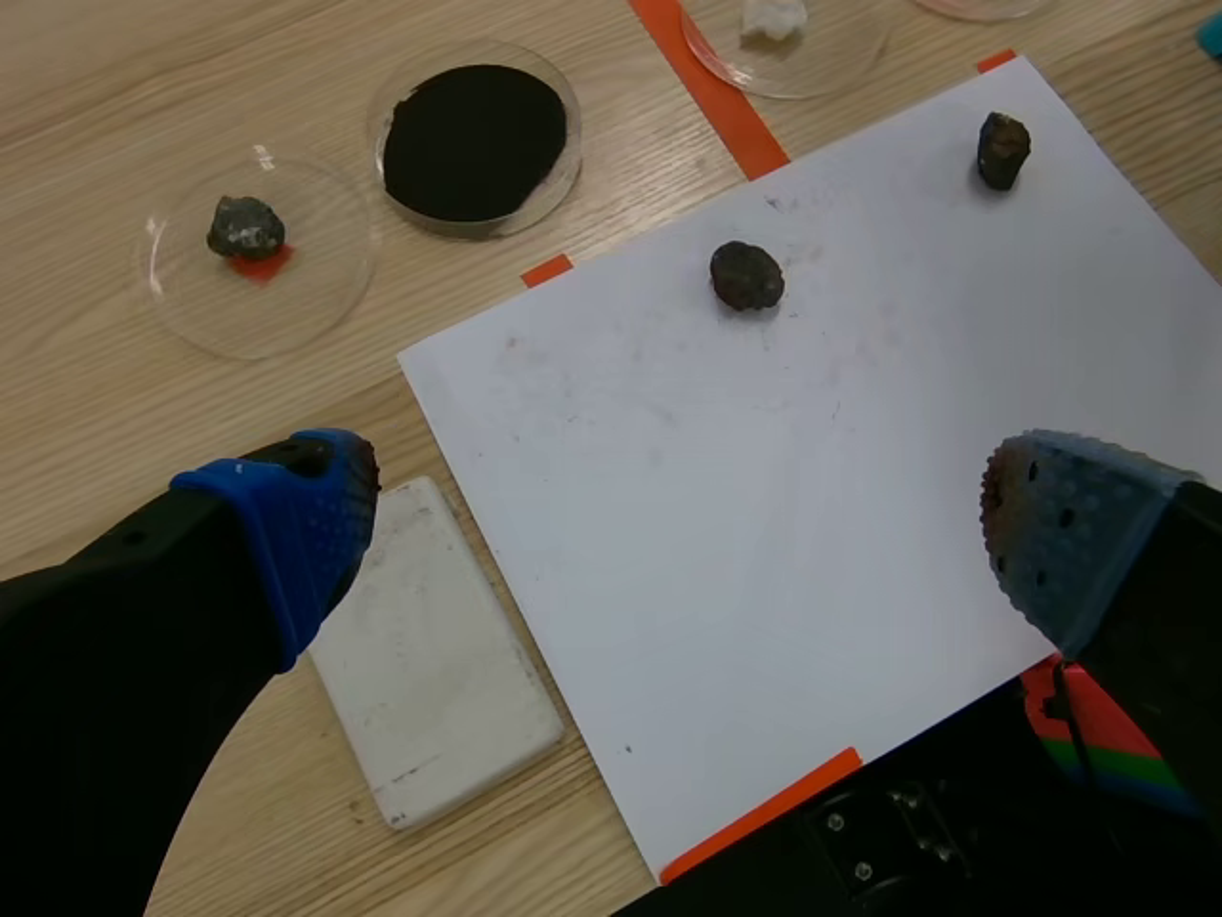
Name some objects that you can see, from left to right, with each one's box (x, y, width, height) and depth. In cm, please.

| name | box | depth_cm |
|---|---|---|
| clear petri dish | [139, 145, 235, 214] | 29.5 |
| dark rock | [206, 197, 80, 63] | 29.1 |
| black powder | [384, 65, 183, 157] | 31.1 |
| white paper sheet | [401, 61, 821, 814] | 27.5 |
| orange tape strip | [521, 254, 52, 34] | 29.9 |
| orange tape strip | [628, 0, 161, 180] | 31.8 |
| orange tape strip | [661, 747, 202, 138] | 24.8 |
| clear petri dish | [682, 0, 206, 99] | 32.6 |
| dark rock | [710, 241, 75, 70] | 28.0 |
| dark rock | [978, 113, 53, 78] | 29.3 |

